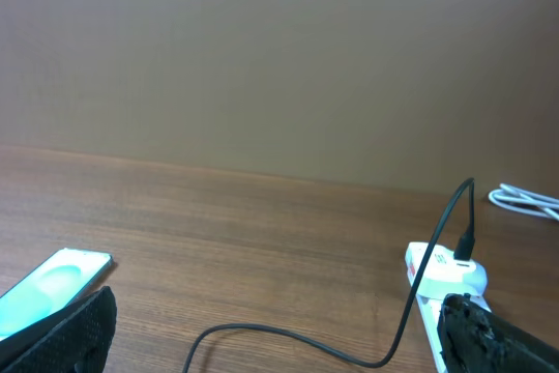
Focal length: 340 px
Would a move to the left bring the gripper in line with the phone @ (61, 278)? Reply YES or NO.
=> YES
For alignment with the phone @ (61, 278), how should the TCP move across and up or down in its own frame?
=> left by 22.8 centimeters, down by 16.1 centimeters
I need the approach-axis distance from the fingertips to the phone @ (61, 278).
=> 20.3 centimeters
